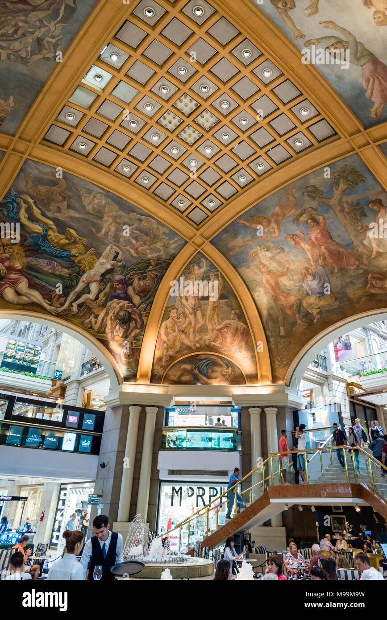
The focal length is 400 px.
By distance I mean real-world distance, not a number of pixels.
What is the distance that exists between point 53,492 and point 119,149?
21.4 m

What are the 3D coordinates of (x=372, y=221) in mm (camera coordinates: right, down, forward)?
(6556, -3270, 14812)

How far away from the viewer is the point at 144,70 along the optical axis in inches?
480

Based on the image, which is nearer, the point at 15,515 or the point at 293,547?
the point at 293,547

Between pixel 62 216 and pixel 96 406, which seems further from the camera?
pixel 96 406

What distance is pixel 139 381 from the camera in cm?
1945

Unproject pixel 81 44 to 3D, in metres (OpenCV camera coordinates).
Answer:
(-3.11, -7.34, 11.16)

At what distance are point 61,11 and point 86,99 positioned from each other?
8.58ft

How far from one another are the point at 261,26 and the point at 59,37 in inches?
217

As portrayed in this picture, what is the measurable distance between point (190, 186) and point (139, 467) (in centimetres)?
1236

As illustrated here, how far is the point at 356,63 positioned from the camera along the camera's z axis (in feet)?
36.3

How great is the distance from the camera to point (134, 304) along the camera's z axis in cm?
1902

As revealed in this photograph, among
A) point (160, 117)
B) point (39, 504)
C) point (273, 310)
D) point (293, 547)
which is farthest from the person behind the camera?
point (39, 504)

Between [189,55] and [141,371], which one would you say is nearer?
[189,55]

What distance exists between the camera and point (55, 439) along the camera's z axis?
19719 mm

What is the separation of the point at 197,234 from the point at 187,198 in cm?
170

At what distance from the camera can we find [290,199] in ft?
50.9

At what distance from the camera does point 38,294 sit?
57.3ft

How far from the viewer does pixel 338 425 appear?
1597cm

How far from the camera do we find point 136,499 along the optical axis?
57.1ft

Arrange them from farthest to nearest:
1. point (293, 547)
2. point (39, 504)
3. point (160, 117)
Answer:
point (39, 504)
point (160, 117)
point (293, 547)

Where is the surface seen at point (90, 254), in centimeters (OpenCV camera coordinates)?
(-439, -237, 1723)

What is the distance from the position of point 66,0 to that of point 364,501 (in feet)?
52.3
